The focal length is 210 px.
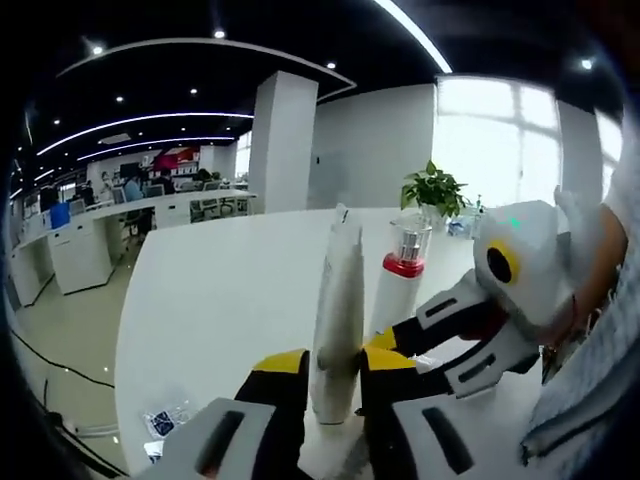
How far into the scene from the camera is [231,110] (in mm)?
3384

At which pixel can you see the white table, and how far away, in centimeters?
[220, 300], 31.9 centimeters

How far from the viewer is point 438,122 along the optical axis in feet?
6.69

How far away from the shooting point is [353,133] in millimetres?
2988

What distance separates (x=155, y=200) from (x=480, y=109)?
3953mm

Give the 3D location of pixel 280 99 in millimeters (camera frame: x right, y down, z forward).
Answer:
(-670, -2091, 2267)

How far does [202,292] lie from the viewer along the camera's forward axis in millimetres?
331

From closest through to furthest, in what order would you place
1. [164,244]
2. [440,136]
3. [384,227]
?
[164,244] < [384,227] < [440,136]

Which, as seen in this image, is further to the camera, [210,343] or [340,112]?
[340,112]

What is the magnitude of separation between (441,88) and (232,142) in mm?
5064

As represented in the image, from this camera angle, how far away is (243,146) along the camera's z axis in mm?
4521

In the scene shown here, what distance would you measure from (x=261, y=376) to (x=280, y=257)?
1.501 ft

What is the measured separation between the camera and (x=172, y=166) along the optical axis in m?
3.43

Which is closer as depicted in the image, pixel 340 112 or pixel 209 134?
pixel 340 112

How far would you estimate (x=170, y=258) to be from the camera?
1.463 feet

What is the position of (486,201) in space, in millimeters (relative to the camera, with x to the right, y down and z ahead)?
(1788, -585, 1868)

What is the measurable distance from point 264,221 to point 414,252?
79.2 centimetres

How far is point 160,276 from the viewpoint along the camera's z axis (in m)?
0.35
